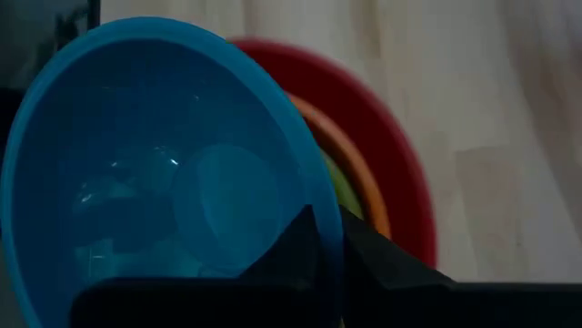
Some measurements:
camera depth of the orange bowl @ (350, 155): 18.5 cm
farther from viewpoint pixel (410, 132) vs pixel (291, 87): pixel (410, 132)
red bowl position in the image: (391, 146)
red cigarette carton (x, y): can't see any red cigarette carton
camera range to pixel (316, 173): 8.3 cm
